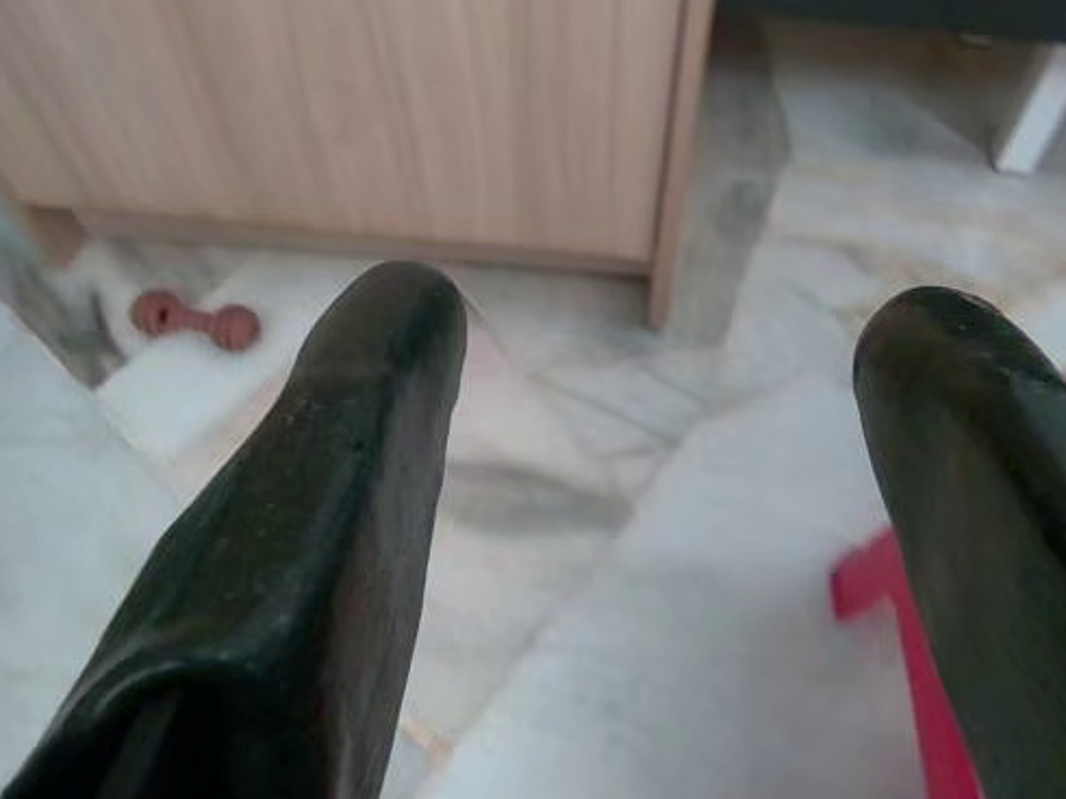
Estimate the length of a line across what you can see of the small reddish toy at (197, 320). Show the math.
Physical span ≈ 12.0 cm
Edges: (131, 307), (259, 333)
Apparent span = √((259 − 131)² + (333 − 307)²) = 131 px
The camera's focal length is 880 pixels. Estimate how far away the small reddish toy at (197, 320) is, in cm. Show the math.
Depth = focal length × physical span / apparent span = 880 × 12.0 / 131 = 80.6 cm
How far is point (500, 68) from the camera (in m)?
0.616
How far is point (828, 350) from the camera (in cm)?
81.7
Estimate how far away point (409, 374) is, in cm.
8.1
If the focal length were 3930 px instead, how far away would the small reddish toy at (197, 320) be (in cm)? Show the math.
Depth = focal length × physical span / apparent span = 3930 × 12.0 / 131 = 360.0 cm
